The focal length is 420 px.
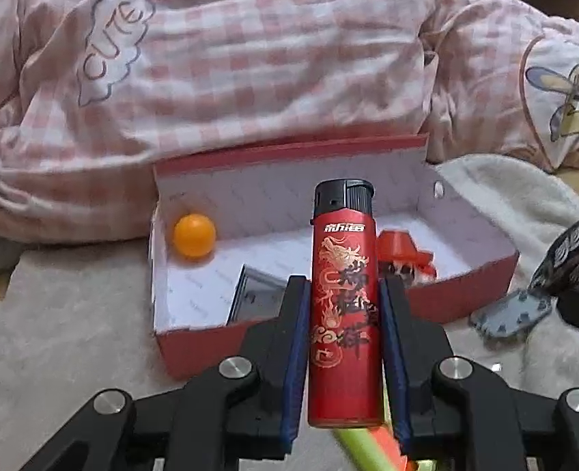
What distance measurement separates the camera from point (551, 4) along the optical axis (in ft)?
5.911

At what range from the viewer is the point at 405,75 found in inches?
17.29

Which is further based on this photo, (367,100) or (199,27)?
(367,100)

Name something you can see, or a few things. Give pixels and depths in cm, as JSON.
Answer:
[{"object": "open red box", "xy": [203, 349], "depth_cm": 26.1}, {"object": "green-and-orange tube", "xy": [382, 466], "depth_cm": 20.4}, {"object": "orange ball", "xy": [195, 238], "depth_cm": 36.9}, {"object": "pink checked quilt", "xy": [231, 63], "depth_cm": 36.3}]

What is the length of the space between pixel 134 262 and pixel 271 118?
18.7 centimetres

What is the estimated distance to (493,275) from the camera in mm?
299

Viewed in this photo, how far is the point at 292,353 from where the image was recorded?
9.1 centimetres

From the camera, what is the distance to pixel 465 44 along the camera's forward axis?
510 mm

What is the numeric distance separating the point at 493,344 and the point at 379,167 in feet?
0.683

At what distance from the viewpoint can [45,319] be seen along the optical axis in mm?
311

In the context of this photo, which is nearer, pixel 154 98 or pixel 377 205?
pixel 154 98

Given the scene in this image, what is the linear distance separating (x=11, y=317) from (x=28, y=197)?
11.0 centimetres

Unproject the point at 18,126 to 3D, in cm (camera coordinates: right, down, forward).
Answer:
(-28.4, -9.8, 35.5)

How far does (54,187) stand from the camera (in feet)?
1.125

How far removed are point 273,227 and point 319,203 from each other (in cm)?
28.2

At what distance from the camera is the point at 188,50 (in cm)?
35.8

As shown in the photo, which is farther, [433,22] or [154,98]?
[433,22]

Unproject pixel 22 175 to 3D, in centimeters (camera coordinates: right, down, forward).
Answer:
(-25.3, -4.6, 33.4)
